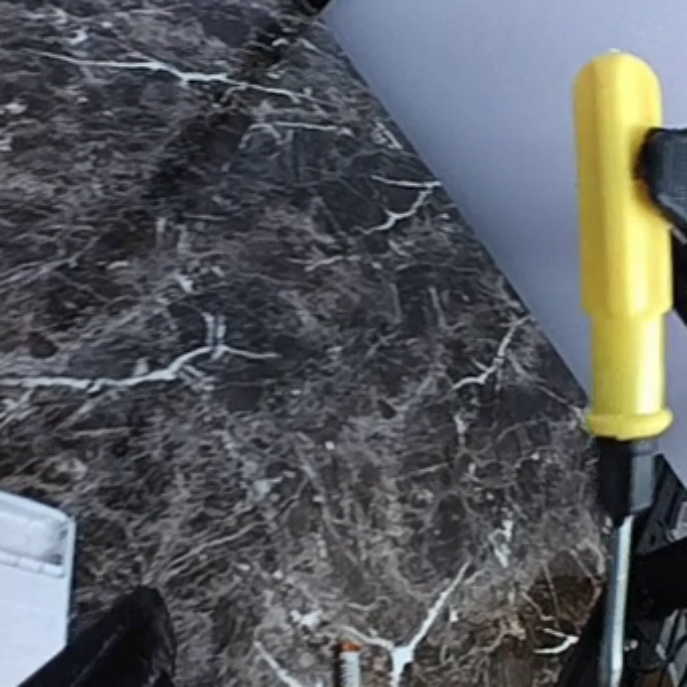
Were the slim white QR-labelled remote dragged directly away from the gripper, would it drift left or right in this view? Left.
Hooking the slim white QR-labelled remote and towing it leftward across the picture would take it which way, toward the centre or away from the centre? Away from the centre.
